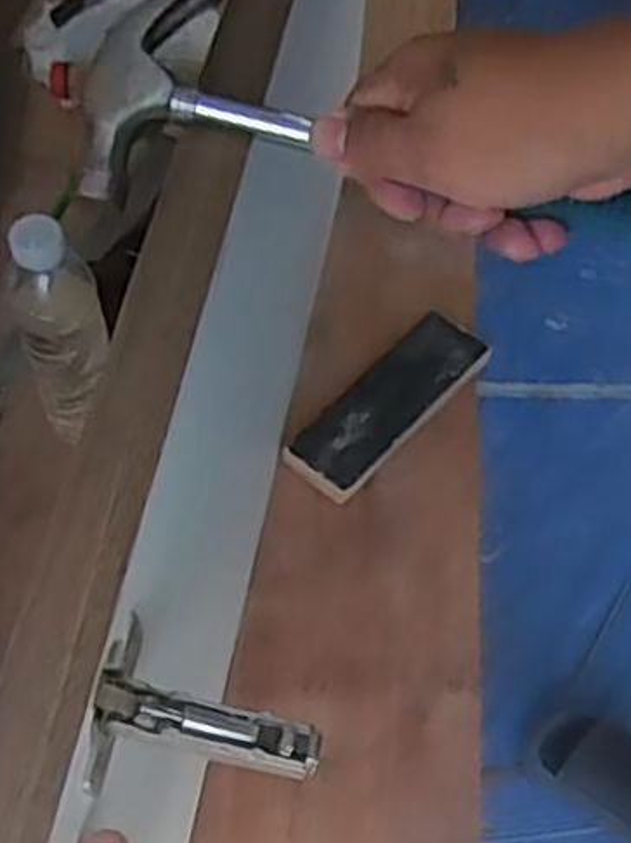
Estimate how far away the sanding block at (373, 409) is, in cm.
76.9
